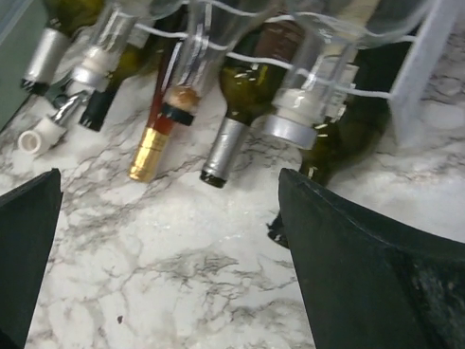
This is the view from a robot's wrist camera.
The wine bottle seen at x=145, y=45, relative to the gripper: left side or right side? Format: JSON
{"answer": "left"}
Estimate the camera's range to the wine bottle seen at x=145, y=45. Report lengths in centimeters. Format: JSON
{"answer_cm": 44.7}
